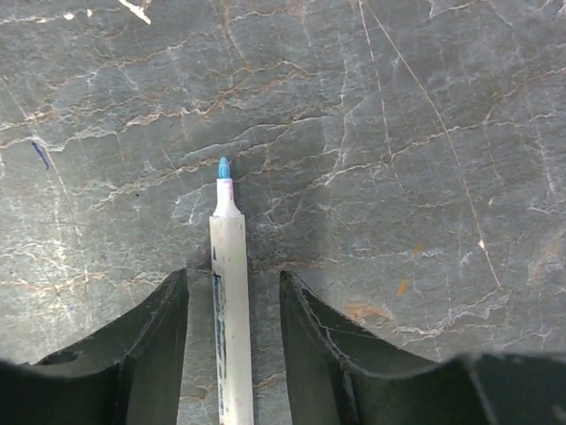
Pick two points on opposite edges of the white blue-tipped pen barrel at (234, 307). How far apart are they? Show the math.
Real size ≈ 1.3 cm
Endpoints: (214, 308), (249, 307)
Size in the image = √((249 − 214)² + (308 − 307)²) = 35 px
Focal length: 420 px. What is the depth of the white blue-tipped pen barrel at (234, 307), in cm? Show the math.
Depth = focal length × real size / size in the image = 420 × 1.3 / 35 = 15.6 cm
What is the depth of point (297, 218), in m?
0.156
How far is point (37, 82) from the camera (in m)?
0.147
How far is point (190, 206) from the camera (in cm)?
15.5
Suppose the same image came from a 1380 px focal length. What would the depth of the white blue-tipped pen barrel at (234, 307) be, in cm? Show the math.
Depth = focal length × real size / size in the image = 1380 × 1.3 / 35 = 51.3 cm
